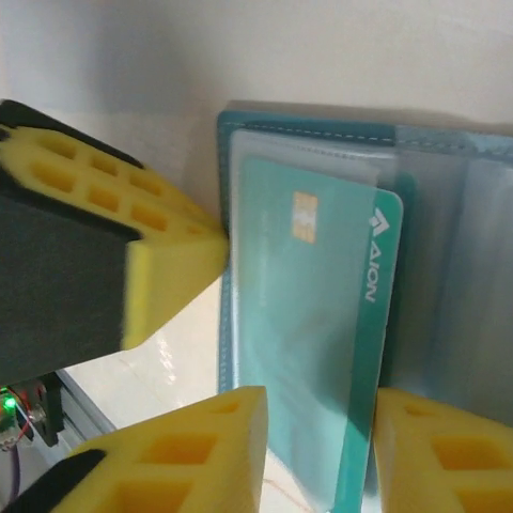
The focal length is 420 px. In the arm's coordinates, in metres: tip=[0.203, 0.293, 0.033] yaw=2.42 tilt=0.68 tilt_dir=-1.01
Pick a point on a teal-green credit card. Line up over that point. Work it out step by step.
Teal-green credit card: pixel (315, 235)
Spot straight below the gripper: (346, 386)
Gap right in the picture ≈ -0.011 m
Gap up in the picture ≈ 0.035 m
Picture right, in the arm's axes = (cos(yaw), sin(yaw)) = (cos(2.42), sin(2.42)) = (-0.751, 0.661)
Picture up, in the arm's axes = (-sin(yaw), cos(yaw)) = (-0.661, -0.751)
Move = gap right × picture right + gap up × picture up = -0.011 × (-0.751, 0.661) + 0.035 × (-0.661, -0.751) = (-0.015, -0.034) m
Target = tip + move = (0.203, 0.293) + (-0.015, -0.034) = (0.188, 0.259) m
Length of the move = √((-0.015)² + (-0.034)²) = 0.037 m
Lined up before the move (within 0.02 m)? 0.037 ≥ 0.02, so no
